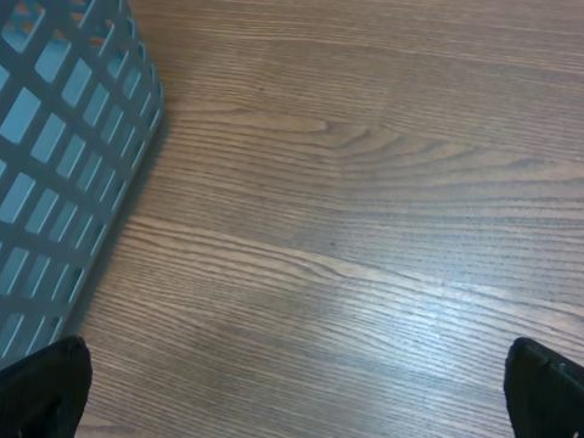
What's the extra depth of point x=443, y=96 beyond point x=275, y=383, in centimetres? 6.2 centimetres.
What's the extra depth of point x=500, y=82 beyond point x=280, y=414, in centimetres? 6.8 centimetres.
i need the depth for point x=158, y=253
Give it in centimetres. 33.9 centimetres.
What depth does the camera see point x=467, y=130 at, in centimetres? 34.7 centimetres.
